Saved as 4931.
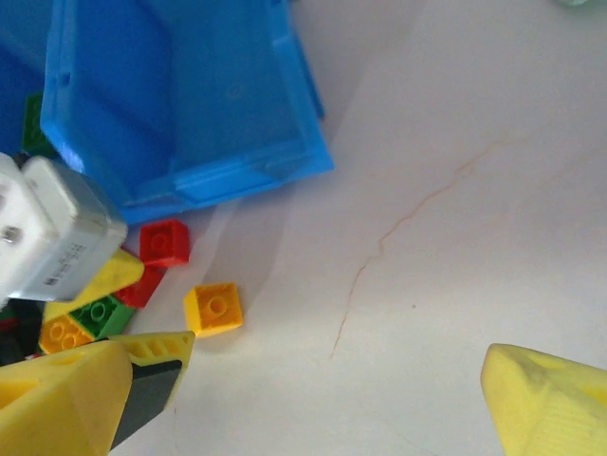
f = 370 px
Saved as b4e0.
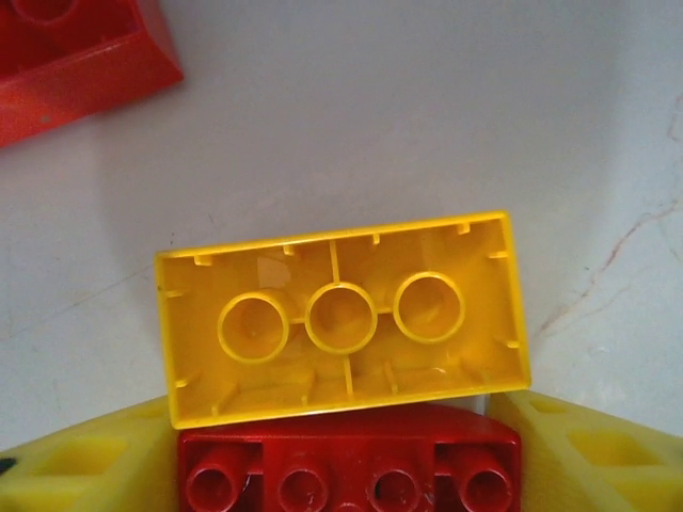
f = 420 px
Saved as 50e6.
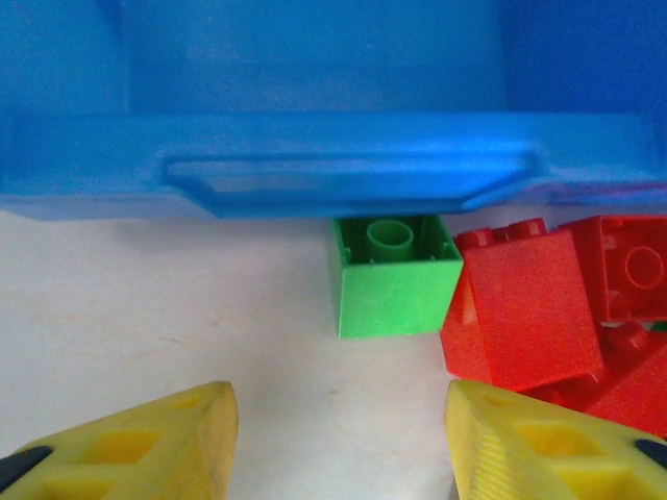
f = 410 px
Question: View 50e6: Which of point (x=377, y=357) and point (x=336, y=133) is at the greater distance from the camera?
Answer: point (x=377, y=357)

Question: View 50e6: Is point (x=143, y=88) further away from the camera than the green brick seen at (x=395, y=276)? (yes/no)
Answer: yes

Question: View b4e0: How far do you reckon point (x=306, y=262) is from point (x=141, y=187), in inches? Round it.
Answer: roughly 2 inches

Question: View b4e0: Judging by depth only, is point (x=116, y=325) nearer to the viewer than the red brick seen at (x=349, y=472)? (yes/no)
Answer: no

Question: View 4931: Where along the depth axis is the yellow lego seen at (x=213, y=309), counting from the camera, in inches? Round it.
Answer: roughly 10 inches

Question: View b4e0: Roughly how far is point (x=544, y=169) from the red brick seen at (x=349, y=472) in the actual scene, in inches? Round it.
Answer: roughly 3 inches

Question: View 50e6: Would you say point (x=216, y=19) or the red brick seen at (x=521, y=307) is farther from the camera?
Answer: point (x=216, y=19)

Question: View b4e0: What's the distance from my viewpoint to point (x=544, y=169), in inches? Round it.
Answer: roughly 4 inches

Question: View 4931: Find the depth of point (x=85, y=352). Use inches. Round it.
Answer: roughly 3 inches

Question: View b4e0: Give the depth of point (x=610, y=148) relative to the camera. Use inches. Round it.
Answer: roughly 4 inches

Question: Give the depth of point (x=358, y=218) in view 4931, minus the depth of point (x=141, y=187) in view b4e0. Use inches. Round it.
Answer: 7 inches

